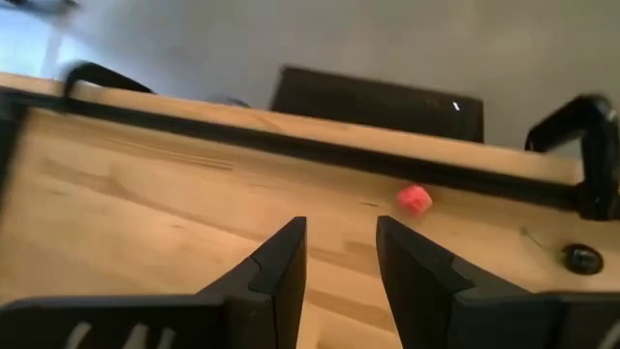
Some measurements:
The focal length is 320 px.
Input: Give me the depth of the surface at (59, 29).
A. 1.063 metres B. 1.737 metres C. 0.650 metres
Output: B
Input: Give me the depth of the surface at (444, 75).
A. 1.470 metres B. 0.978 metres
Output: B
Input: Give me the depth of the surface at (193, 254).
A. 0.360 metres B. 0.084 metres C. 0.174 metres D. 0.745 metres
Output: A
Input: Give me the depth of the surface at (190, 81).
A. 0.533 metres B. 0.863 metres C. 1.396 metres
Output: C
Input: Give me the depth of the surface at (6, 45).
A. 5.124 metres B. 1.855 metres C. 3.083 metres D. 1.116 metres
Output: B
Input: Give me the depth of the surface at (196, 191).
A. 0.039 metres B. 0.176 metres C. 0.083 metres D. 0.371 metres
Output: D
